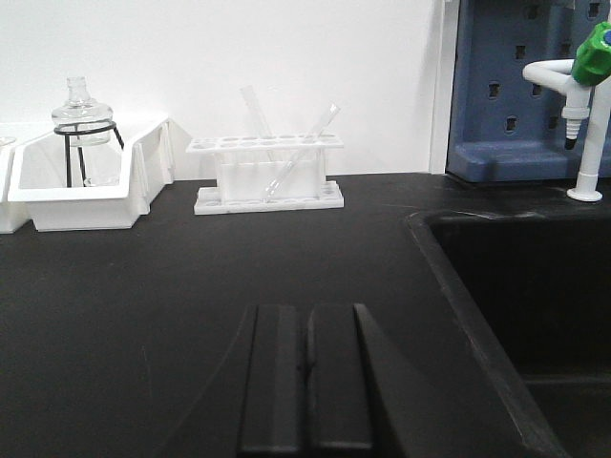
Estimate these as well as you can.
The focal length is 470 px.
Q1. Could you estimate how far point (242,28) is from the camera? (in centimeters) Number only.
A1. 75.7

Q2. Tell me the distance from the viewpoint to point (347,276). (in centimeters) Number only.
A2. 52.1

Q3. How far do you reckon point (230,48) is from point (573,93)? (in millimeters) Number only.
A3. 504

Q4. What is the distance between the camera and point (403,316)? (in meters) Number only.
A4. 0.446

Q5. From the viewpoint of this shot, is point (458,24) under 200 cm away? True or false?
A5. True

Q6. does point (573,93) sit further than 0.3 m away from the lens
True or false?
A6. True

